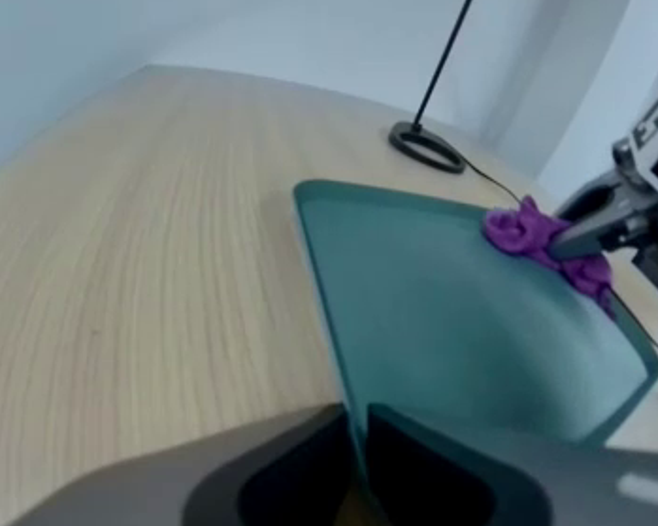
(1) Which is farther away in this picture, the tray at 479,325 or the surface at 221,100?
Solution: surface at 221,100
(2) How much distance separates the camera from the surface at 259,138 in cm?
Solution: 31.6
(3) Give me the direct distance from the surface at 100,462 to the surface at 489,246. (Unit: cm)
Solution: 31.6
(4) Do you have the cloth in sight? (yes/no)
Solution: Yes
